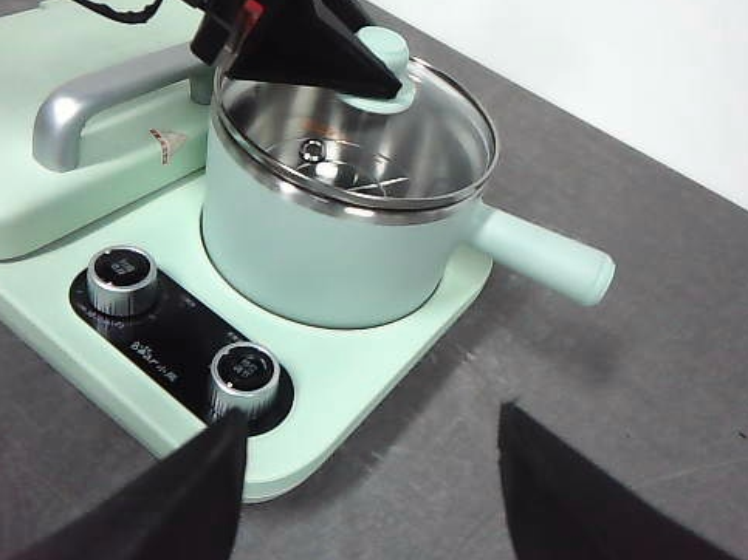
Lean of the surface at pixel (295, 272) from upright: 0 degrees
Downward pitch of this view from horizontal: 44 degrees
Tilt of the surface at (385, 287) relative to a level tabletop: 89 degrees
